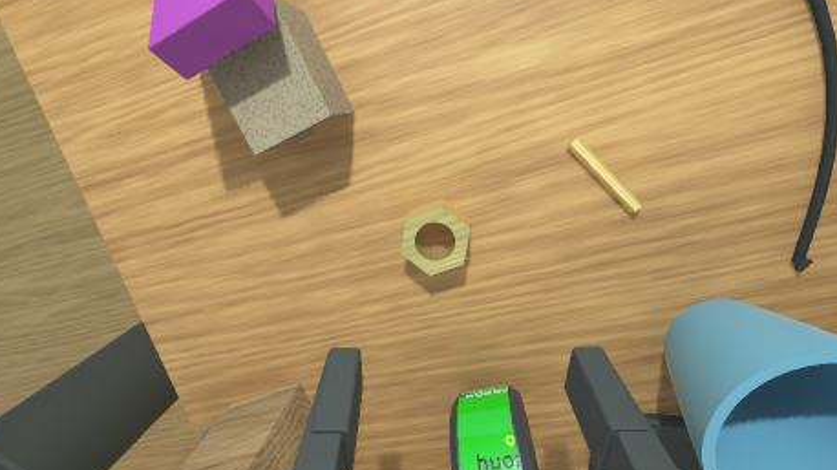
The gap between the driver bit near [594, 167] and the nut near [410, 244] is 0.060 m.
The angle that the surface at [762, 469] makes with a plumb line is 11°.
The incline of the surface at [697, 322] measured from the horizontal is 77°.
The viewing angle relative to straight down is 19°.
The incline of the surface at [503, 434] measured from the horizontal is 70°.
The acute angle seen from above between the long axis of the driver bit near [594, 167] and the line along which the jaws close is 44°.
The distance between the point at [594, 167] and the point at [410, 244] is 0.097 m.
